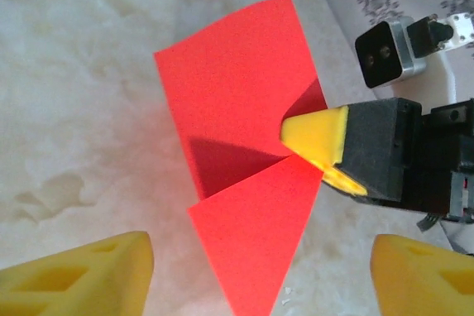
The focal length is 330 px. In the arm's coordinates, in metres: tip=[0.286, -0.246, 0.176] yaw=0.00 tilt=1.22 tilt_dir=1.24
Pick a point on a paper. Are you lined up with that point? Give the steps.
Paper: at (241, 76)
Going straight down, the gripper lands at: (79, 309)
Gap right in the picture ≈ 0.017 m
Gap up in the picture ≈ 0.113 m
Picture right, in the arm's axes = (cos(yaw), sin(yaw)) = (cos(0.00), sin(0.00)) = (1.000, 0.000)
Picture up, in the arm's axes = (-sin(yaw), cos(yaw)) = (0.000, 1.000)
Move = gap right × picture right + gap up × picture up = 0.017 × (1.000, 0.000) + 0.113 × (0.000, 1.000) = (0.017, 0.113) m
New position = tip + move = (0.286, -0.246) + (0.017, 0.113) = (0.303, -0.133) m
Distance to move = √(0.017² + 0.113²) = 0.114 m
Lined up (within 0.02 m)? 0.114 ≥ 0.02, so no
